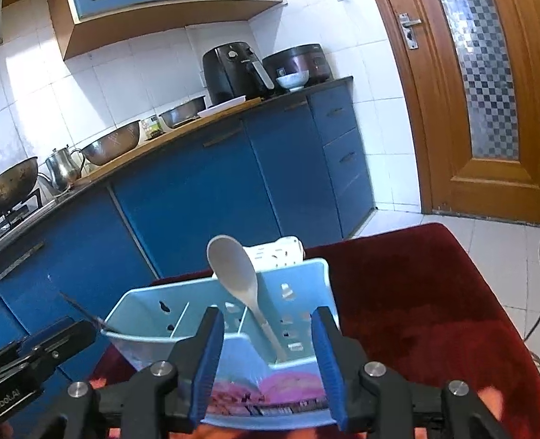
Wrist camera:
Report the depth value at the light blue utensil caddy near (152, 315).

Close to 25.8cm.

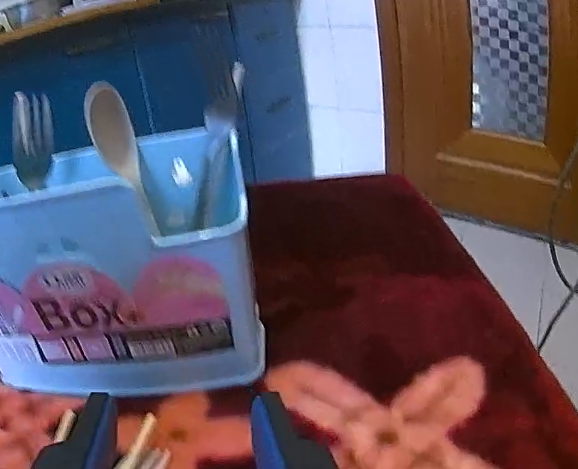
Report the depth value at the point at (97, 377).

Close to 26.0cm.

